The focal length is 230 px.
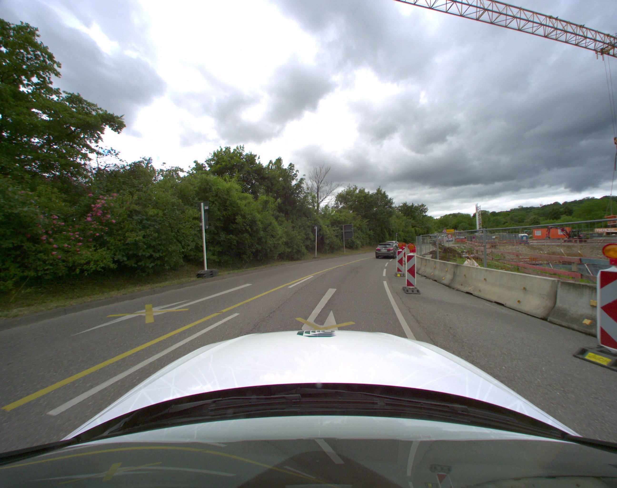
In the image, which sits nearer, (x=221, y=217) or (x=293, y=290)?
(x=293, y=290)

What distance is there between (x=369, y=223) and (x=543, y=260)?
25659 millimetres

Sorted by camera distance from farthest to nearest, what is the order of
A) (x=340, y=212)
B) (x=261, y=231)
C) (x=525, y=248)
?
1. (x=525, y=248)
2. (x=340, y=212)
3. (x=261, y=231)

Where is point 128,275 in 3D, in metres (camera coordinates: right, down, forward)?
(-6.77, 1.17, 8.47)

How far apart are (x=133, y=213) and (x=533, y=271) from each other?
1486 centimetres

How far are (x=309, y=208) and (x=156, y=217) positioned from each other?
1615 cm

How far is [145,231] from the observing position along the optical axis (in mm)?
7697

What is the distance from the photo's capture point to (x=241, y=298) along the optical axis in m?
6.37

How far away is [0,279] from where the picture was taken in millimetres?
5484

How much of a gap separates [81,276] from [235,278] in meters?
4.77

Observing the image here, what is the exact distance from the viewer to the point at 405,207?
72723 millimetres

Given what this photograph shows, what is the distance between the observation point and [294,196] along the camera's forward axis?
2210cm

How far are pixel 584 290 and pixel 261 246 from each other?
13.3 m

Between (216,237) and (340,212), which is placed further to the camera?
(340,212)

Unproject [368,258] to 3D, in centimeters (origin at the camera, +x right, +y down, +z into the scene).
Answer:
(513, 146, 2109)

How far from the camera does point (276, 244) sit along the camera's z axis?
1496 centimetres

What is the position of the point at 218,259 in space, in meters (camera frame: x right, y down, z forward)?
(-4.84, 0.87, 11.87)

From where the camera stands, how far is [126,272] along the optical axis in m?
8.55

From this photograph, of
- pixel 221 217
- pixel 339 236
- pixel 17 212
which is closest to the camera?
pixel 17 212

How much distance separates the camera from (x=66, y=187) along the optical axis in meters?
7.52

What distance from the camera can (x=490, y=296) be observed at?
20.4 ft

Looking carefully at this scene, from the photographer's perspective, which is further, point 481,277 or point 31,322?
point 481,277

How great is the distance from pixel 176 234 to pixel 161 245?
2.31 ft
